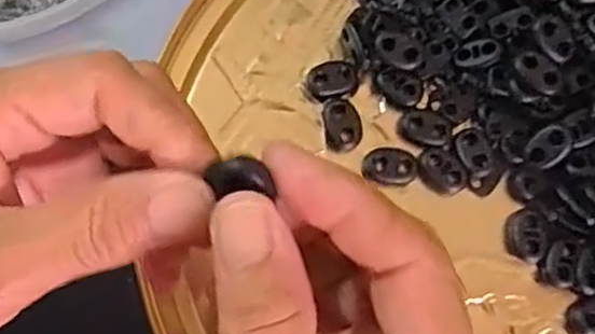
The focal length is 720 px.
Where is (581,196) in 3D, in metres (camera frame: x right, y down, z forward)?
(0.114, 0.012, 0.299)

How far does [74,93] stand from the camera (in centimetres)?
18.1

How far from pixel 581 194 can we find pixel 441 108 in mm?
66

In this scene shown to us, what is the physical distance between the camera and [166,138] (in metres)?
0.186

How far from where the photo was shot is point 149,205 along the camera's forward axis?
184 millimetres

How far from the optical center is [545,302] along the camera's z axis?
0.306 m

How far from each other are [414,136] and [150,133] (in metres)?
0.155

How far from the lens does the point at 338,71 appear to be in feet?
1.023

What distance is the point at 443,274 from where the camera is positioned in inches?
6.78

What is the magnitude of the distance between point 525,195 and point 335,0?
0.119 metres

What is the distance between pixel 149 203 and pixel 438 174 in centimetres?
15.9

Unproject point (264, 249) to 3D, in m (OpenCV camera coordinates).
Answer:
(-0.008, 0.020, 0.173)

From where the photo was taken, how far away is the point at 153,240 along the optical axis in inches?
7.38

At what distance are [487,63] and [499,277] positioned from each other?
0.298ft

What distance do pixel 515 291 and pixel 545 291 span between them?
0.013 m

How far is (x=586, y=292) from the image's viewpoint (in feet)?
0.994

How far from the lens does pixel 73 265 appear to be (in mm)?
182

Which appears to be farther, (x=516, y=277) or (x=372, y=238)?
(x=516, y=277)

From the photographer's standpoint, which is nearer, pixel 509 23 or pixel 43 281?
pixel 43 281

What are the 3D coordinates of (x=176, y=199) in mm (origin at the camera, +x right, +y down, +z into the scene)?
(-32, 9, 185)

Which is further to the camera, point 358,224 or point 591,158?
point 591,158
